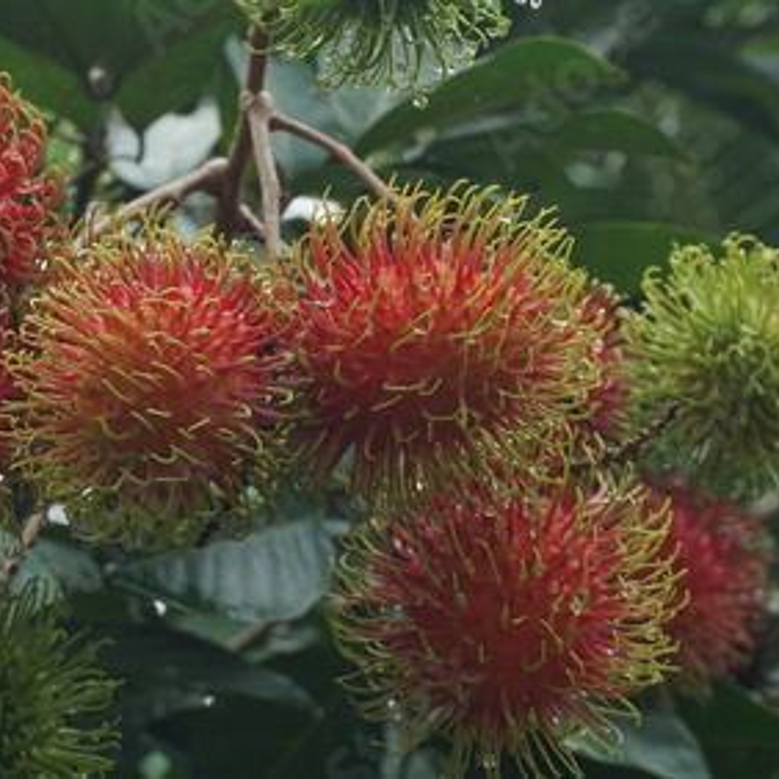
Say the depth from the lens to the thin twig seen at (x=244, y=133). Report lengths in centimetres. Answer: 45.2 centimetres.
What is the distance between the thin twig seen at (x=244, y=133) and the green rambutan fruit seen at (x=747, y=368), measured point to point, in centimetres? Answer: 10.7 centimetres.
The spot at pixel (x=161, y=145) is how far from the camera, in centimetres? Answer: 55.9 centimetres.
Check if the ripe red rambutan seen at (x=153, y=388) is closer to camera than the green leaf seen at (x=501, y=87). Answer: Yes.
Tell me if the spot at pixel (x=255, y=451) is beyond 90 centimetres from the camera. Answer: No.
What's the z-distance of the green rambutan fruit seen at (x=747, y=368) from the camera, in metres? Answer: 0.441 metres.
